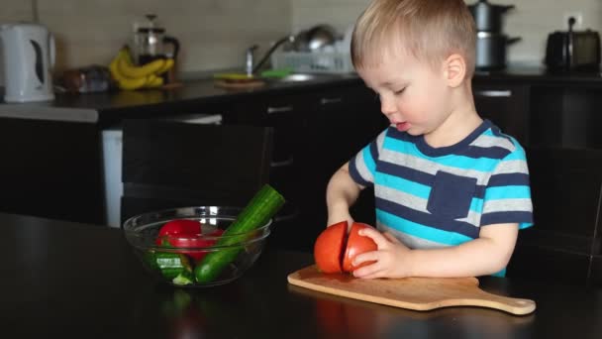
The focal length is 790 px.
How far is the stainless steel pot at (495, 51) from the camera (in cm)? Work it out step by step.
Edges: (476, 39), (521, 39)
Actual span ≈ 21.2 cm
Apparent span = 521 − 476 = 45 px
Distance from the camera = focal length × actual span / apparent span = 790 × 21.2 / 45 = 372.2 cm
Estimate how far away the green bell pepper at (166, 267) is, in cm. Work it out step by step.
Edges: (146, 265), (192, 268)
Actual span ≈ 5.7 cm
Apparent span = √((192 − 146)² + (268 − 265)²) = 46 px
Distance from the camera = focal length × actual span / apparent span = 790 × 5.7 / 46 = 97.9 cm
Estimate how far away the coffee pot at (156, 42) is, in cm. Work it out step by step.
Edges: (146, 13), (146, 63)
Actual span ≈ 20.1 cm
Apparent span = 63 − 13 = 50 px
Distance from the camera = focal length × actual span / apparent span = 790 × 20.1 / 50 = 317.6 cm
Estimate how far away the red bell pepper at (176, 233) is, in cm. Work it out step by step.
Edges: (156, 239), (201, 226)
Actual span ≈ 6.1 cm
Apparent span = √((201 − 156)² + (239 − 226)²) = 47 px
Distance from the camera = focal length × actual span / apparent span = 790 × 6.1 / 47 = 102.5 cm
